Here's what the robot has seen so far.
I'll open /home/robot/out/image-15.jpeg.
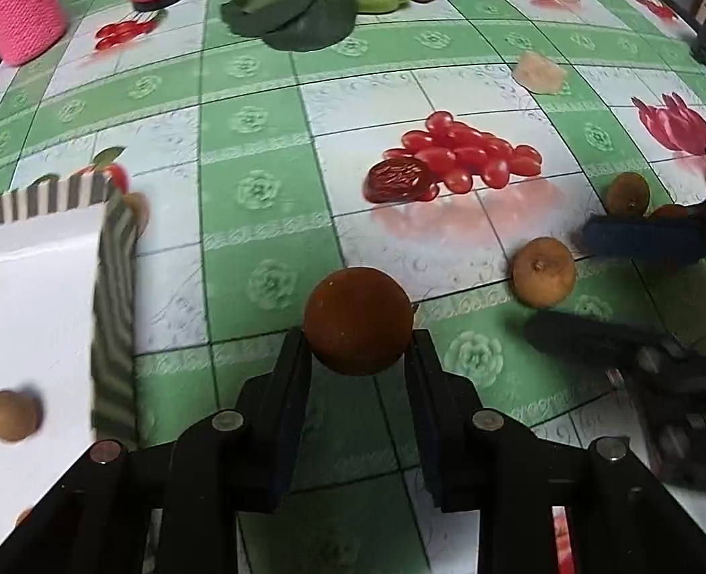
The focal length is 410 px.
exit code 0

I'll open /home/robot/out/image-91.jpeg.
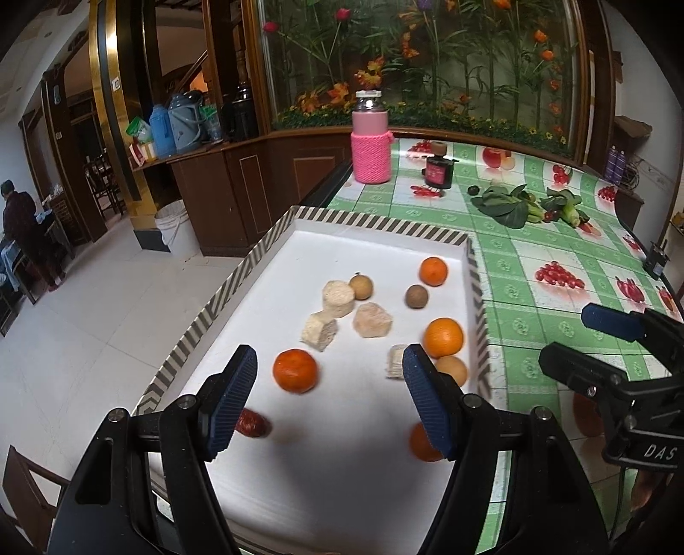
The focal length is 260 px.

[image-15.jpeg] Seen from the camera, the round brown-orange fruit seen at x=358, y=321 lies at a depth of 10.8 cm.
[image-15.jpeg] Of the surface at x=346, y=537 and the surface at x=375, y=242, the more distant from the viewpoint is the surface at x=375, y=242.
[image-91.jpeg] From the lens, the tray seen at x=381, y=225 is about 30.4 cm away.
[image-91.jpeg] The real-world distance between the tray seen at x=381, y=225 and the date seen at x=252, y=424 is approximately 24.9 cm.
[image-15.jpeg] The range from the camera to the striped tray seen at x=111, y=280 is 13.4 cm.
